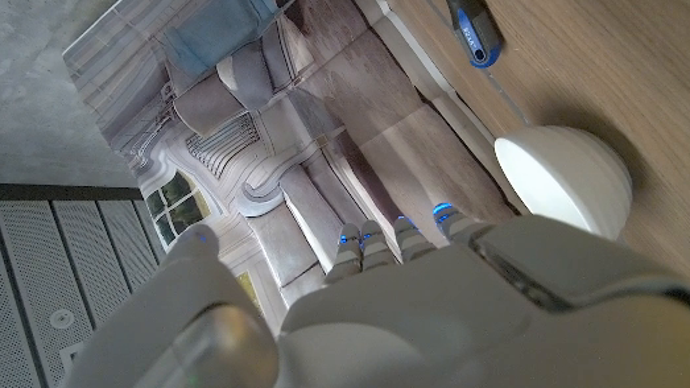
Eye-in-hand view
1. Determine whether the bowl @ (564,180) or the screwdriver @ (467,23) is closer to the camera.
the bowl
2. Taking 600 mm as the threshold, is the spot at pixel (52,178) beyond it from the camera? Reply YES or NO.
YES
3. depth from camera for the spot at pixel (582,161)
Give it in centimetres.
26.3 cm
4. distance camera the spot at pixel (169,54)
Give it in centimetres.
88.0 cm
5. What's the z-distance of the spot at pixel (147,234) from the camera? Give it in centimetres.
159.9 cm
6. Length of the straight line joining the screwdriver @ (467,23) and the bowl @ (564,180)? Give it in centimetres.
17.7 cm
